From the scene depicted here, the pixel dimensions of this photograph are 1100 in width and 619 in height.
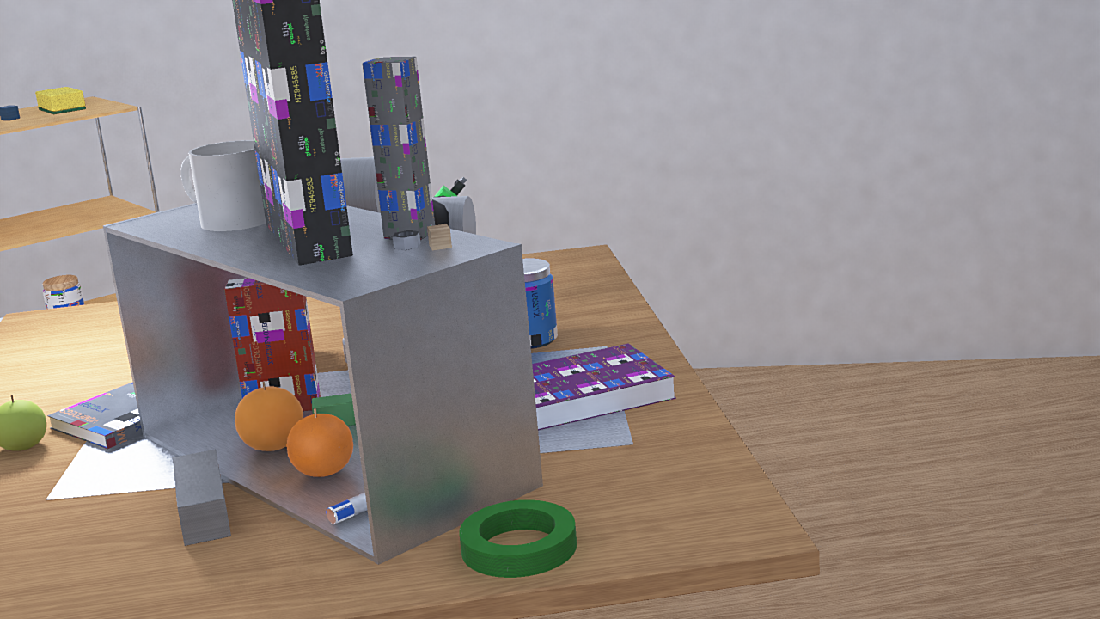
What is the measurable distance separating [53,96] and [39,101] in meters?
0.084

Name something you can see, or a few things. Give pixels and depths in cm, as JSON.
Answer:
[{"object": "cube", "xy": [439, 236], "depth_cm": 137.0}, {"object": "book", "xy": [597, 384], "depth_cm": 164.0}]

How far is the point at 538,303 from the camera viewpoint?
1846mm

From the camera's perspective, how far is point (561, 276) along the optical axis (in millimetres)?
2184

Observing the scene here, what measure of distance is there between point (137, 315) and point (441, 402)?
50.6 centimetres

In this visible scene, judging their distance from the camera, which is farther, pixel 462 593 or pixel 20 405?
pixel 20 405

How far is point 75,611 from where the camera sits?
4.194 ft

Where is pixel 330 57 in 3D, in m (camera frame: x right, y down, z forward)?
(-0.679, -0.780, 4.138)

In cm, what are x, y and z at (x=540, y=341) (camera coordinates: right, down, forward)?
(-1.3, 4.5, 186.4)

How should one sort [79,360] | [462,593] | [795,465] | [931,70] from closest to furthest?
[462,593] < [79,360] < [795,465] < [931,70]

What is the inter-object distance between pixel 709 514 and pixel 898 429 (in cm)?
254.0

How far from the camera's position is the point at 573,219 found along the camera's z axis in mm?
4216

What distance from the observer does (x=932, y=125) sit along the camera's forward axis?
13.095 ft

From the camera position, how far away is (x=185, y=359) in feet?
5.549

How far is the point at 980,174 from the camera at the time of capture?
13.197 feet

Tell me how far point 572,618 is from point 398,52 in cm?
193.8

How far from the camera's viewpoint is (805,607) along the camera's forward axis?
2928 mm

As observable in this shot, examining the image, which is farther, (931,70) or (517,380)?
(931,70)
